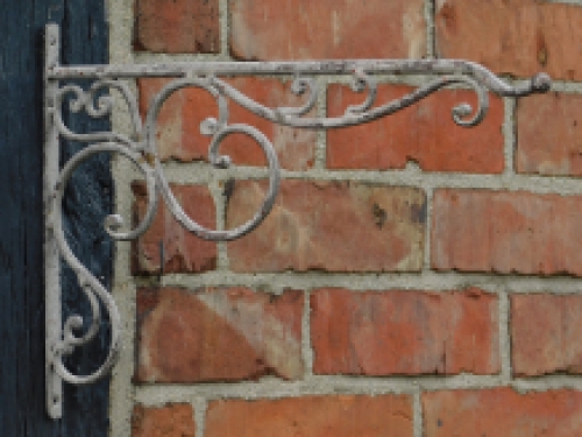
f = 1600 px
[INFO] Euclidean the wrought iron wall bracket at (x=218, y=133)–the red brick at (x=329, y=227) (m): 0.29
[INFO] the surface at (x=423, y=301) or the wrought iron wall bracket in front: wrought iron wall bracket
[INFO] the red brick at (x=329, y=227) camera depth (m): 1.91
